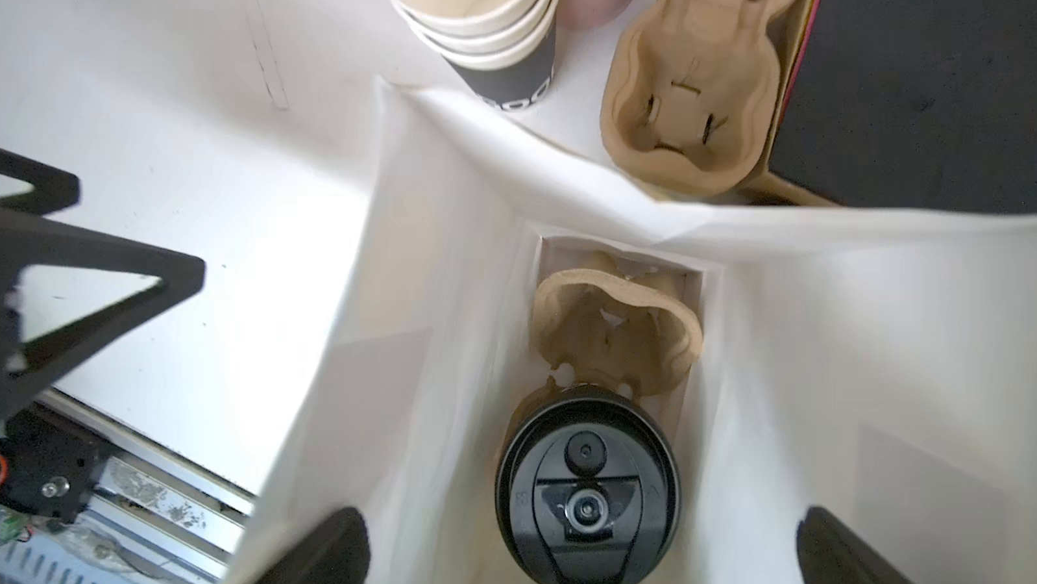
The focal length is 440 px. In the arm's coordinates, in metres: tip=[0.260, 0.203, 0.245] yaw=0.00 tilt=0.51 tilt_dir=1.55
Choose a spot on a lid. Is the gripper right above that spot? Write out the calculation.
Lid: at (588, 499)
Going straight down, the gripper lands at: (577, 433)
Offset right in the image ~ 0.005 m
Offset up in the image ~ -0.024 m
Image right, in the arm's axes = (cos(yaw), sin(yaw)) = (cos(0.00), sin(0.00)) = (1.000, 0.000)
Image up, in the arm's axes = (-sin(yaw), cos(yaw)) = (0.000, 1.000)
Move = offset right * image right + offset up * image up = 0.005 * (1.000, 0.000) + (-0.024) * (0.000, 1.000) = (0.005, -0.024) m
Goal = tip + move = (0.260, 0.203) + (0.005, -0.024) = (0.265, 0.179) m
Distance to move = sqrt(0.005**2 + (-0.024)**2) = 0.025 m
Lined up (within 0.02 m)? 0.025 >= 0.02, so no
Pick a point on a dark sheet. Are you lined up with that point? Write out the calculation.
Dark sheet: at (955, 60)
Going straight down, the gripper lands at: (577, 433)
Offset right in the image ~ 0.246 m
Offset up in the image ~ 0.198 m
Image right, in the arm's axes = (cos(yaw), sin(yaw)) = (cos(0.00), sin(0.00)) = (1.000, 0.000)
Image up, in the arm's axes = (-sin(yaw), cos(yaw)) = (0.000, 1.000)
Move = offset right * image right + offset up * image up = 0.246 * (1.000, 0.000) + 0.198 * (0.000, 1.000) = (0.246, 0.198) m
Goal = tip + move = (0.260, 0.203) + (0.246, 0.198) = (0.506, 0.401) m
Distance to move = sqrt(0.246**2 + 0.198**2) = 0.316 m
Lined up (within 0.02 m)? 0.316 >= 0.02, so no
